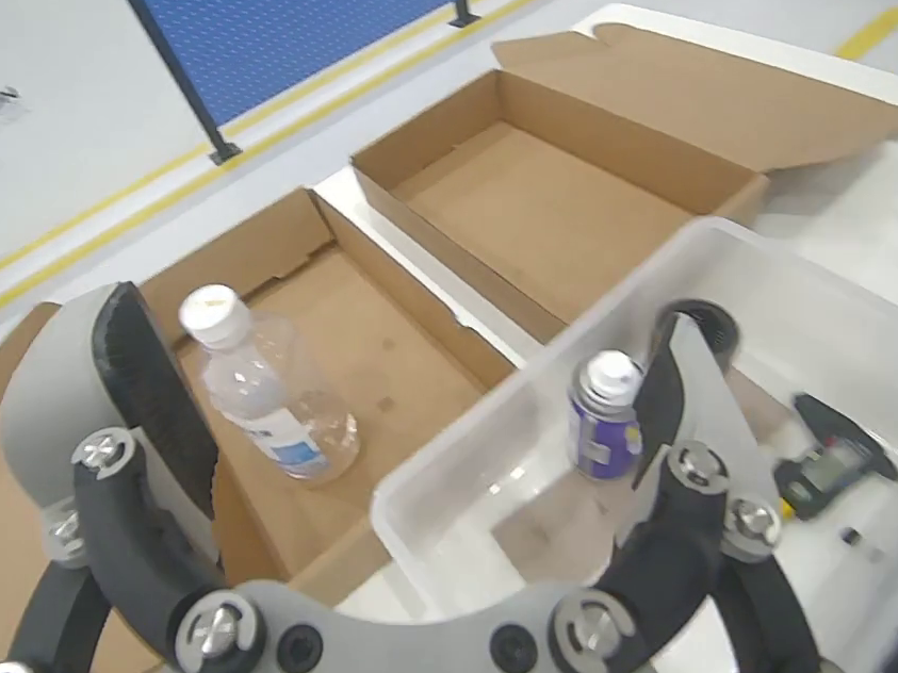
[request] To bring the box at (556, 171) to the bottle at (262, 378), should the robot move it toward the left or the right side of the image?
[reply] Left.
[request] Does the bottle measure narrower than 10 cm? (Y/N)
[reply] Y.
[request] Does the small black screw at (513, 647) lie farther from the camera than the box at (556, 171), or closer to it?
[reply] Closer.
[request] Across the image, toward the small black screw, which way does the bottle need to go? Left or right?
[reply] Right.
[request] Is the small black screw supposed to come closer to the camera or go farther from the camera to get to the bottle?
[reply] Farther.
